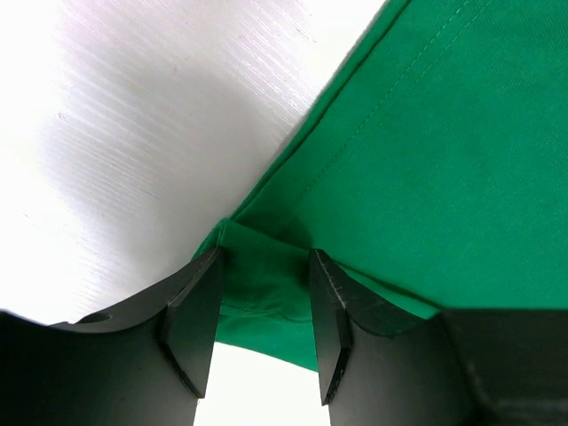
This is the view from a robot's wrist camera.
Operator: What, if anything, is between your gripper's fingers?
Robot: A folded corner of a green cloth is between my fingers.
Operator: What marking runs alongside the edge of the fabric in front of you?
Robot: A line of stitching runs alongside the fabric's edge.
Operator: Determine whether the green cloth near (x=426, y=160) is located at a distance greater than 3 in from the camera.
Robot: yep
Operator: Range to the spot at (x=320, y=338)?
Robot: 4.7 in
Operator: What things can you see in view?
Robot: I can see a green cloth, a white surface and the two dark fingers of my gripper.
